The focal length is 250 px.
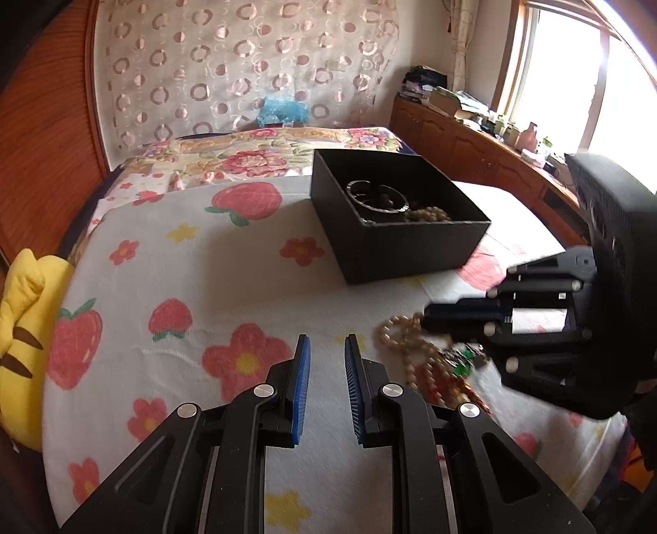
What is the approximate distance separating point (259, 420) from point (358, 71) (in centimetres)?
221.0

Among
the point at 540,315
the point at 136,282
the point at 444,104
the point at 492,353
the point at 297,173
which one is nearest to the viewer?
the point at 492,353

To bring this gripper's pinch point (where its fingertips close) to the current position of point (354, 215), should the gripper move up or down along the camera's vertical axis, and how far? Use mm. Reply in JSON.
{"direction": "up", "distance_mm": 75}

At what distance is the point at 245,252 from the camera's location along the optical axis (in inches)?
7.85

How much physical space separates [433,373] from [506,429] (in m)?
0.07

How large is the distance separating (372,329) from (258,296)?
8.2cm

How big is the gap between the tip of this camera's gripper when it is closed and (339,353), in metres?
0.03

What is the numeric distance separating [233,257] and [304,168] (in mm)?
809

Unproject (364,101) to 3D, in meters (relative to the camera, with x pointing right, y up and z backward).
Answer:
(0.296, 1.473, -1.698)

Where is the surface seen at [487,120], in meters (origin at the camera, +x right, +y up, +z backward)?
(1.143, 1.145, -1.277)

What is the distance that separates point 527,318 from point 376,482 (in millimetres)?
203

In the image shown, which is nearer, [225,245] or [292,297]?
[292,297]

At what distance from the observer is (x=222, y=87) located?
4.332 ft

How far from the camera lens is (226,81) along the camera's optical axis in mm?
1300

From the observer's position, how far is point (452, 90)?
141.3 centimetres

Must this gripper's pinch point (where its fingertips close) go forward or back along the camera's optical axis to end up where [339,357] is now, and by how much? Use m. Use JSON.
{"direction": "forward", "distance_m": 0.020}

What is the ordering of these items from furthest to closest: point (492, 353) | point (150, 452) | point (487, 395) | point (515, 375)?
1. point (487, 395)
2. point (492, 353)
3. point (515, 375)
4. point (150, 452)

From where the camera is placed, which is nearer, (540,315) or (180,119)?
(540,315)

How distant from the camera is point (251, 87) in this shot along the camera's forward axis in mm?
1415

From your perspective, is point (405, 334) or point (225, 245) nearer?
point (405, 334)

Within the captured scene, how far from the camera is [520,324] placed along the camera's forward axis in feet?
0.60

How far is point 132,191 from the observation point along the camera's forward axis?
2.071 feet

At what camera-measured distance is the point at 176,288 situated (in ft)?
0.55

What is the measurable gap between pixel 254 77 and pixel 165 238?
6.226ft

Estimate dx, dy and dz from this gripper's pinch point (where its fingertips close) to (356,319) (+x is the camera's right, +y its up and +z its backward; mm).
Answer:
(19, 7, -40)

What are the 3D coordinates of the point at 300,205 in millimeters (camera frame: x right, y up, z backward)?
(-28, 75, -250)

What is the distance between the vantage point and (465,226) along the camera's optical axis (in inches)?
6.72
